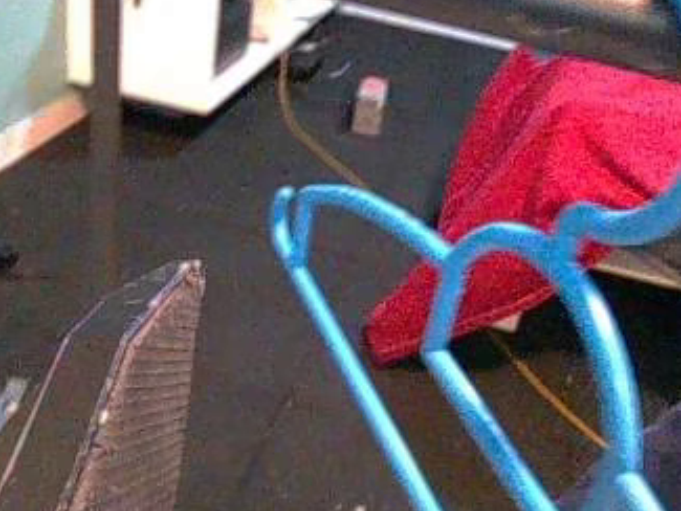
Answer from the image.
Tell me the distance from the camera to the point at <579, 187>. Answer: 127.0 centimetres
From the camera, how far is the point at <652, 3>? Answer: 15.8 centimetres
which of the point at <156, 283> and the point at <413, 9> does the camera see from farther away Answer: the point at <413, 9>
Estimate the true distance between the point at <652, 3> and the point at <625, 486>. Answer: 9.7 centimetres
